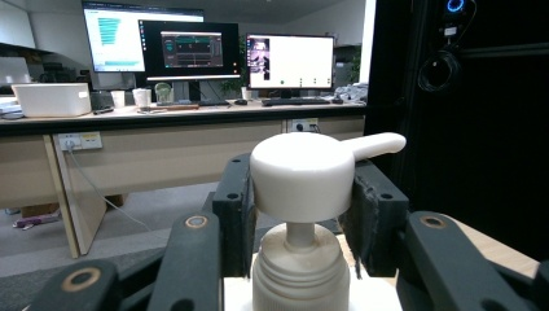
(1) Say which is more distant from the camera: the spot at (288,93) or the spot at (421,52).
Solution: The spot at (288,93)
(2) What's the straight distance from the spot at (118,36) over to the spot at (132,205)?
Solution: Approx. 10 feet
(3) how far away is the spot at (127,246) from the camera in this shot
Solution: Approx. 5 feet
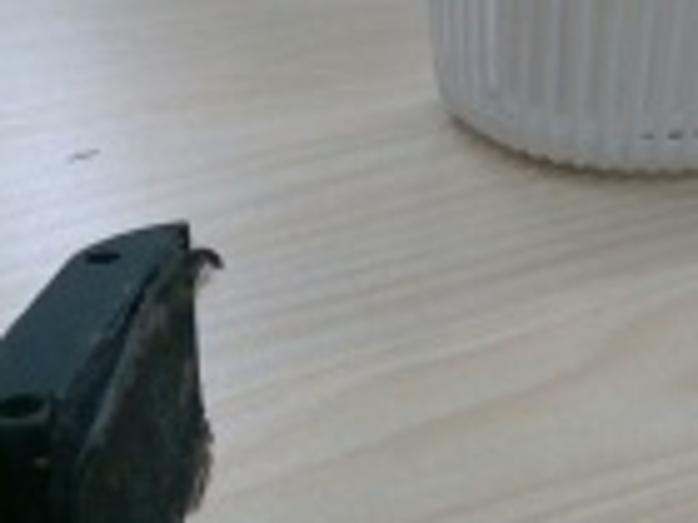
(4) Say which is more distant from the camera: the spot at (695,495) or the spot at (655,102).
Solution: The spot at (655,102)
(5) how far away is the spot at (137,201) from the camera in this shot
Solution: Approx. 1 foot
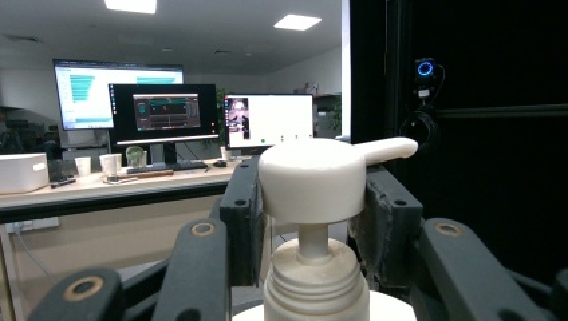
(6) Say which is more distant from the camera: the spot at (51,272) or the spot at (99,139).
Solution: The spot at (99,139)
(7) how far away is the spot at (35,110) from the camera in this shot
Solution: Approx. 16 feet
